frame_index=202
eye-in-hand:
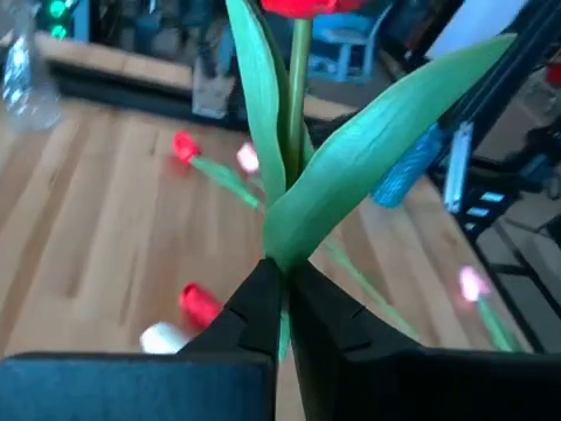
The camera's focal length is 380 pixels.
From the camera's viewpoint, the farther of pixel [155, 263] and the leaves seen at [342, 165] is pixel [155, 263].
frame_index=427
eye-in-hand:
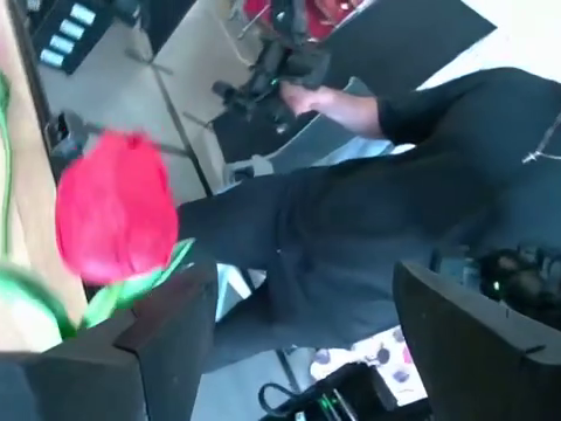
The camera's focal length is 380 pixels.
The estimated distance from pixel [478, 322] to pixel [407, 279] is one inch.
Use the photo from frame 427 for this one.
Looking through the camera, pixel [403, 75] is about eighty inches away.
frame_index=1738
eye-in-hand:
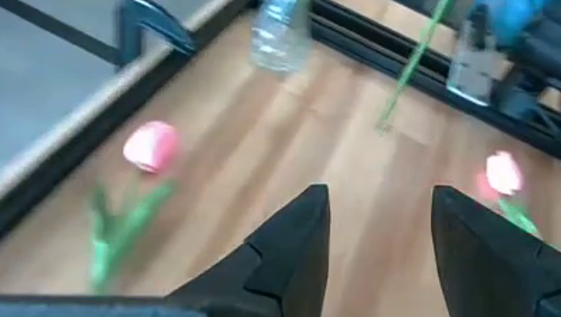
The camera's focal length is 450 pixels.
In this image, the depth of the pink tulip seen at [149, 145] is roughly sixteen inches.
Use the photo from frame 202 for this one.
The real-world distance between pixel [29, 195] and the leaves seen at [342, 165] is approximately seventeen inches.
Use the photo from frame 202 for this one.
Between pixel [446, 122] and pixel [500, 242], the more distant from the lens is pixel [500, 242].
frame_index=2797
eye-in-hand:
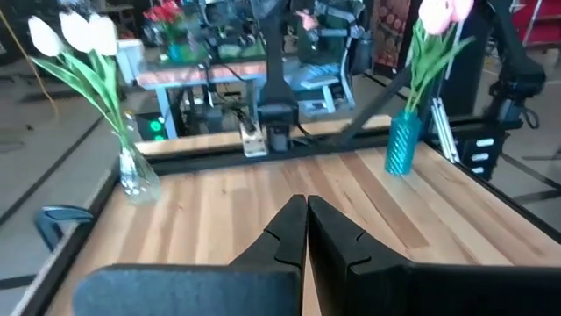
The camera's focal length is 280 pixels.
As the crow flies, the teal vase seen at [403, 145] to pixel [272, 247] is twenty-two inches.
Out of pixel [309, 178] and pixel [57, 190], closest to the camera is pixel [309, 178].
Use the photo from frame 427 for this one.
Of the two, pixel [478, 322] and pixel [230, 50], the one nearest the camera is pixel [478, 322].
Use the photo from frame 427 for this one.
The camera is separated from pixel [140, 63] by one hundred three inches.
